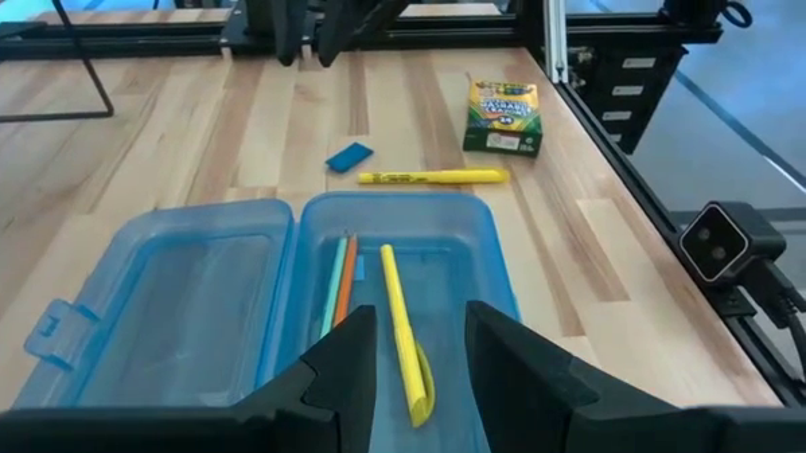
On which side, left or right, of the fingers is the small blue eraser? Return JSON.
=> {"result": "left"}
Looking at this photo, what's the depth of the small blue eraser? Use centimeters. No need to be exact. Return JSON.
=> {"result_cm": 42}
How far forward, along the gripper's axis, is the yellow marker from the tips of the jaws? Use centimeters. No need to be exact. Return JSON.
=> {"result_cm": 15}
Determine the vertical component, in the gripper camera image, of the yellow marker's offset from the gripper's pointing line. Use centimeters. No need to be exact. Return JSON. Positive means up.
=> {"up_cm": -9}
